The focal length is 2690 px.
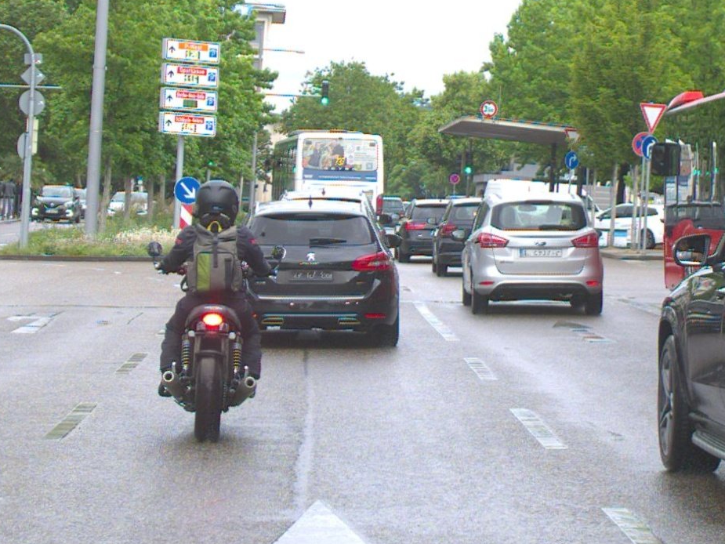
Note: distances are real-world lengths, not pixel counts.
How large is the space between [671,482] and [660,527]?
1.97m

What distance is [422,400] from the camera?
20.4 m

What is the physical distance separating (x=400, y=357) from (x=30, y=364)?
3.82 m

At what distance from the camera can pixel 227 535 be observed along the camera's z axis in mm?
12150

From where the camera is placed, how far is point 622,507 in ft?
43.9

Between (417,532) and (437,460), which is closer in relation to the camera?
(417,532)

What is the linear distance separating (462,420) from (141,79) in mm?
46772

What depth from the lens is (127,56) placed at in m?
62.4

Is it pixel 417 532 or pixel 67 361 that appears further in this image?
pixel 67 361

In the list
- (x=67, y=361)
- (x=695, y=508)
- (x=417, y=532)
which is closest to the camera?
(x=417, y=532)

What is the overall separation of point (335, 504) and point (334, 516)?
413mm

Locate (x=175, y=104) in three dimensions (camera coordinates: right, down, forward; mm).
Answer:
(-4543, -4022, 64921)

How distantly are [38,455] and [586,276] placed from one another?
747 inches

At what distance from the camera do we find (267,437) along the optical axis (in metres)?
17.0

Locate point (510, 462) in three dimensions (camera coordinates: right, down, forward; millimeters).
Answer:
(851, 1085, 15497)

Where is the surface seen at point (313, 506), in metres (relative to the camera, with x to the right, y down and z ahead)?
(-0.25, 1.17, 13.44)

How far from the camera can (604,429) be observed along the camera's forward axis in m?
17.9

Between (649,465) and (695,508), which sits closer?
(695,508)

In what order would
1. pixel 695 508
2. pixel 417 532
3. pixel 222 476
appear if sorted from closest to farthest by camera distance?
pixel 417 532
pixel 695 508
pixel 222 476

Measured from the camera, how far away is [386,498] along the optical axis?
13.7 m

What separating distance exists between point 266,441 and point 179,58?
48.7m

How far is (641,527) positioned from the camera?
1276 cm

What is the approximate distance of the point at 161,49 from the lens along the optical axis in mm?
64532
